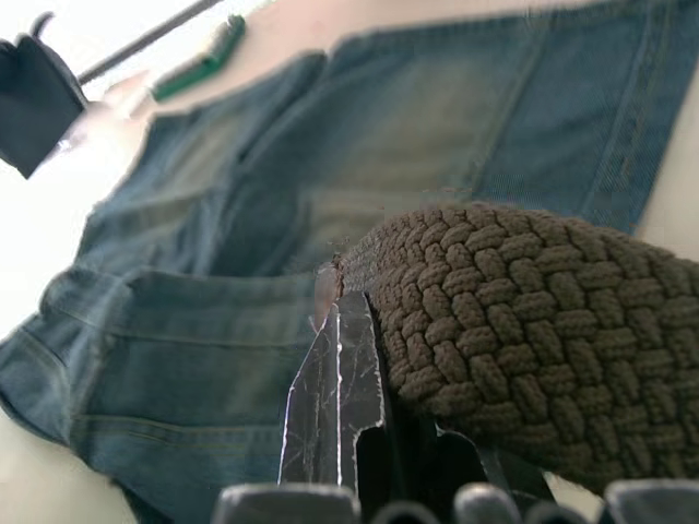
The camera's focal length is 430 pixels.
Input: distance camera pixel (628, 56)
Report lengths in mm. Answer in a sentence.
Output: Seen from the camera, pixel (628, 56) lies at a depth of 229 mm.
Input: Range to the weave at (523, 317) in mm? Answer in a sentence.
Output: From the viewpoint of this photo, the weave at (523, 317) is 62 mm away.
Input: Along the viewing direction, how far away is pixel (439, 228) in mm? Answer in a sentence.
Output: The z-distance from the camera to pixel (439, 228) is 78 mm.
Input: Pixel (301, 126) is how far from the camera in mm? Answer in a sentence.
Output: The distance from the camera to pixel (301, 126) is 348 mm.
